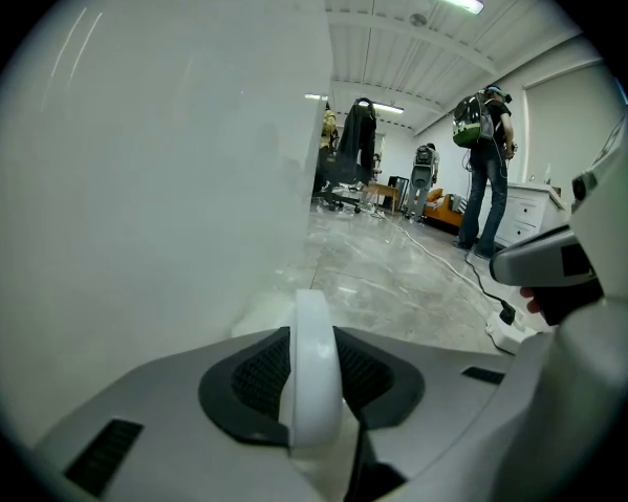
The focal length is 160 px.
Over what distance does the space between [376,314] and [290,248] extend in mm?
210

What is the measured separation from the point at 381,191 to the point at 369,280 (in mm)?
2396

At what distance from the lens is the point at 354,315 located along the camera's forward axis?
22.7 centimetres

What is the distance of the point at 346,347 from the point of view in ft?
0.265

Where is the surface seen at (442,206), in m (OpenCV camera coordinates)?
(1.765, -0.599, 1.802)

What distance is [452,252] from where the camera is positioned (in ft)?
2.566

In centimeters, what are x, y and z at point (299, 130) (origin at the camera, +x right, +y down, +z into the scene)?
(-2.2, -19.9, 22.3)

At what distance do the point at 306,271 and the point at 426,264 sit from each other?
0.440 meters

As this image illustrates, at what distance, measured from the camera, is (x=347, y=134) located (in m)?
1.120

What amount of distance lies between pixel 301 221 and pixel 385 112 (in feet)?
16.708

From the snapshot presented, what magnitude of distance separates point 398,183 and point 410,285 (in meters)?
4.390

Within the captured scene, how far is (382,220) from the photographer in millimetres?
1368

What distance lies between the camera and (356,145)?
1.198m

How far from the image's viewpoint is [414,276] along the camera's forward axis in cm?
39.1

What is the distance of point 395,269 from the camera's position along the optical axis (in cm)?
41.0

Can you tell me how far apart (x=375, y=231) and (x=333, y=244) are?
0.459 meters

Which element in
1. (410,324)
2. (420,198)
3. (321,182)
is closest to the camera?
(410,324)

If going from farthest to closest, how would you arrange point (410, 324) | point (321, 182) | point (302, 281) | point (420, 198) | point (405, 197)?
point (405, 197), point (420, 198), point (321, 182), point (302, 281), point (410, 324)

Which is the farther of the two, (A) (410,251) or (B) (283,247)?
(A) (410,251)

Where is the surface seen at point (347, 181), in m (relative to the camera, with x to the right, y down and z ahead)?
(0.314, -0.642, 1.389)

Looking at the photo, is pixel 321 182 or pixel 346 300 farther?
pixel 321 182

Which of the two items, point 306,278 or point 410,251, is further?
point 410,251

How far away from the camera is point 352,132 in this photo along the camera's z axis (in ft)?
3.623
